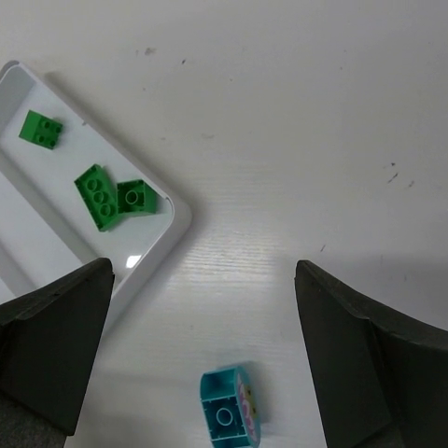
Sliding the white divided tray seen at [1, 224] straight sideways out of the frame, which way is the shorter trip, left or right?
left
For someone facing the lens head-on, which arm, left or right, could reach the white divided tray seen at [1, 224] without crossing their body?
right
